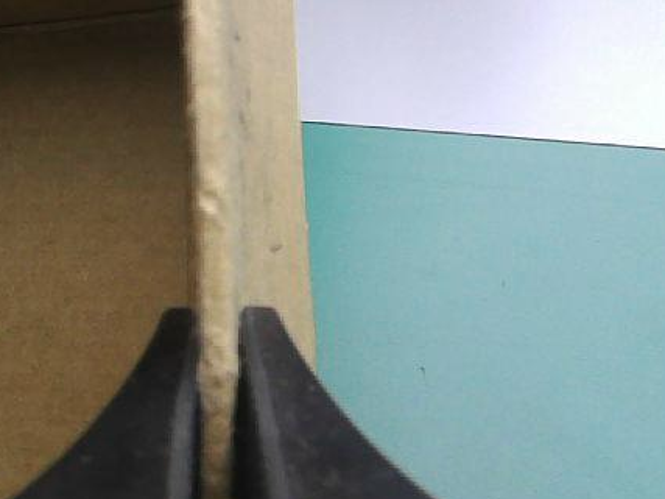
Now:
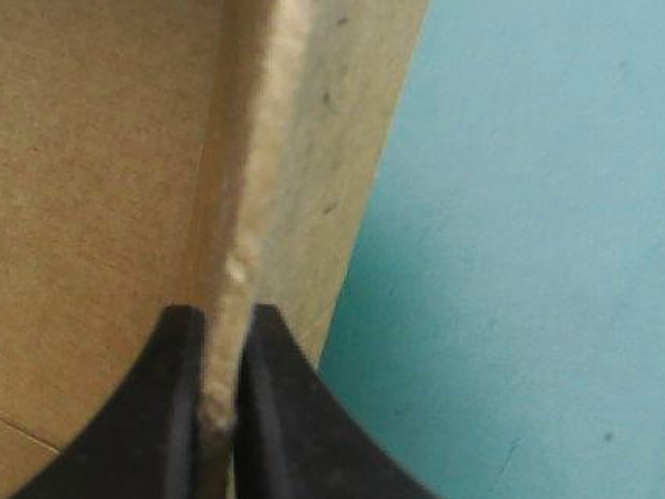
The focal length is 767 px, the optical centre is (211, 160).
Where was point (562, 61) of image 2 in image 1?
[386, 360]
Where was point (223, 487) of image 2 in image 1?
on the gripper
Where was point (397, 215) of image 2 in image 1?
hidden
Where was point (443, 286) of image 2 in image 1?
out of view
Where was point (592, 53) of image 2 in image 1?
[406, 355]
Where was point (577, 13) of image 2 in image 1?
[394, 326]
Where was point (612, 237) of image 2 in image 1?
hidden
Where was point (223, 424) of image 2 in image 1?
moved
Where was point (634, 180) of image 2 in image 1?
[438, 450]
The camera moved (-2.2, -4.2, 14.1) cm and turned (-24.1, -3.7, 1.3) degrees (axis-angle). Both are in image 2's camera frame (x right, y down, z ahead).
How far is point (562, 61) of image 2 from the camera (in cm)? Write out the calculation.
In image 1: (386, 360)
Lens distortion: small
Corrected for the turn = (386, 360) rotated by (24.1, 3.7, -1.3) degrees = (437, 28)
Parallax in x = 437 - 562 = -125 px
Pixels from centre = 437 - 211 = 226 px
Depth = (focal length * move right - pixels from centre * move ahead) / parallax = (767 * (-2.2) - 226 * 14.1) / (-125) = (-1687.4 - 3186.6) / (-125) = -4874 / (-125) = 39.0 cm
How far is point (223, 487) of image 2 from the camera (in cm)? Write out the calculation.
In image 1: it moves with the camera, so can't triangulate
Estimated depth ~ 10.7 cm
